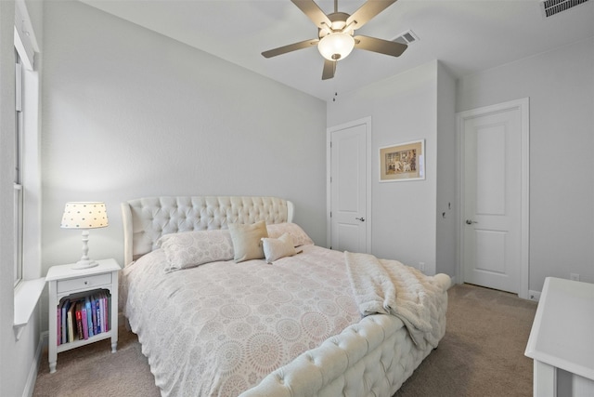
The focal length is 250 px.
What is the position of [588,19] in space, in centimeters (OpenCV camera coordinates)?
(276, -169, 233)

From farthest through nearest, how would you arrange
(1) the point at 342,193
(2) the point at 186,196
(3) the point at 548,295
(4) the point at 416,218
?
(1) the point at 342,193
(4) the point at 416,218
(2) the point at 186,196
(3) the point at 548,295

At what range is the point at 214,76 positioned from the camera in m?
3.01

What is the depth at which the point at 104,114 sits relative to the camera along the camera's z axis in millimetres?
2289

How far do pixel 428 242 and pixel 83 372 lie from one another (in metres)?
3.57

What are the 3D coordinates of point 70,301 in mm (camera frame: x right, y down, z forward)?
(-1798, 816, 1952)

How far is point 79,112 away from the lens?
2.17m

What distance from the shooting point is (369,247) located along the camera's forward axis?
3787mm

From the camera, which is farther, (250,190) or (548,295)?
(250,190)

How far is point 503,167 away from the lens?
3.21 metres

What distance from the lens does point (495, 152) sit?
10.8 feet

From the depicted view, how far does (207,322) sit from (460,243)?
3.62m

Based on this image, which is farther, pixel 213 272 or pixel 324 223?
pixel 324 223

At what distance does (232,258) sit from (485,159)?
3.52m

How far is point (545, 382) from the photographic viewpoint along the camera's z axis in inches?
29.3

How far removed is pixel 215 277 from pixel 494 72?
4.14 meters

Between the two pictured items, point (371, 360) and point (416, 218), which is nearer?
point (371, 360)

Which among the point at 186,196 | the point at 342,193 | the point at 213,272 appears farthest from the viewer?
the point at 342,193

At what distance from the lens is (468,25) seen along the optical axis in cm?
244

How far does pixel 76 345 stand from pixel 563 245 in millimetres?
4780

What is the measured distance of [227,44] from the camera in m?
2.75

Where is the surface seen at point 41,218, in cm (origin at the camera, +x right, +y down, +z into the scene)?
(-209, 17, 201)

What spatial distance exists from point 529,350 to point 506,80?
3.64m
